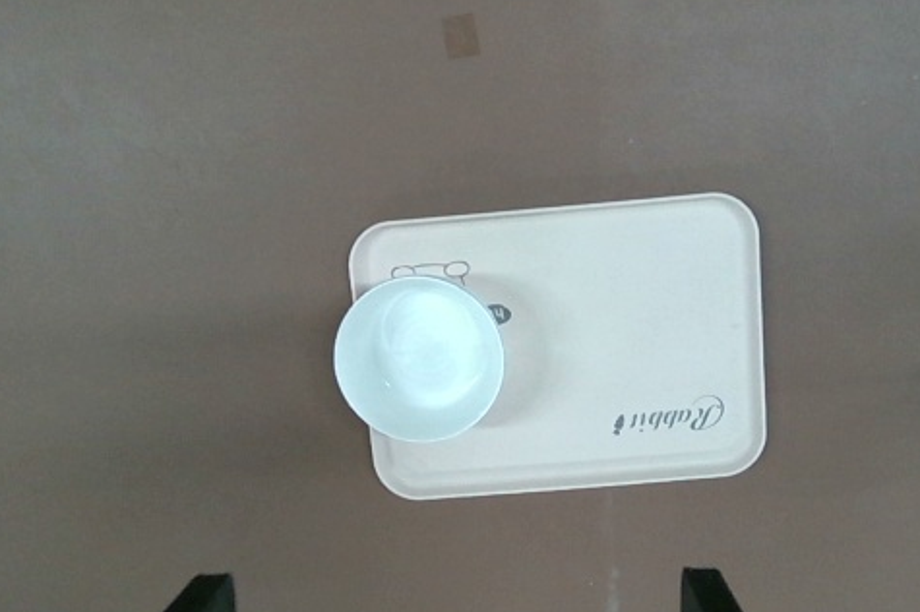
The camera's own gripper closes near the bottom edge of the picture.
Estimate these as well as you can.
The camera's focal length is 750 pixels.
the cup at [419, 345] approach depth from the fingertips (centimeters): 40.0
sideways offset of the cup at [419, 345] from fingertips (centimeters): 5.8 to the left
